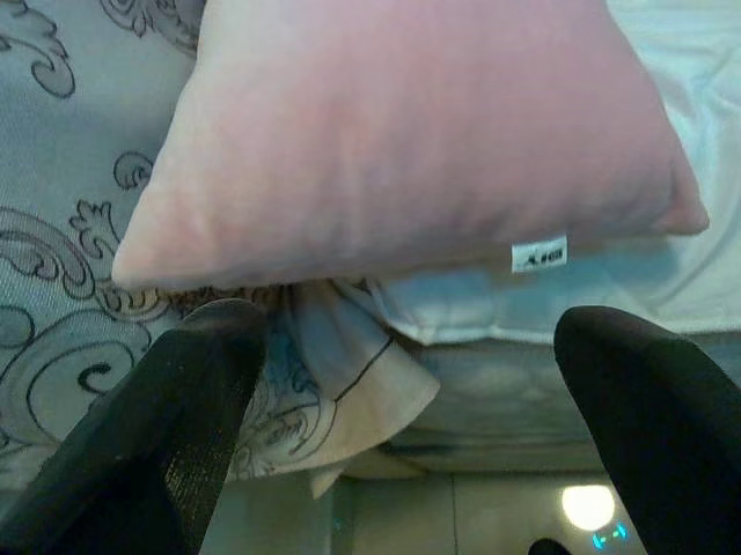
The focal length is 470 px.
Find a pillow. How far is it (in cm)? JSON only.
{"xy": [379, 135], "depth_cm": 20.4}
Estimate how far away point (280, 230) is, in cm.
21.5
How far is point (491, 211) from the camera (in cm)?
22.3
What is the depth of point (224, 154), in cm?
21.0
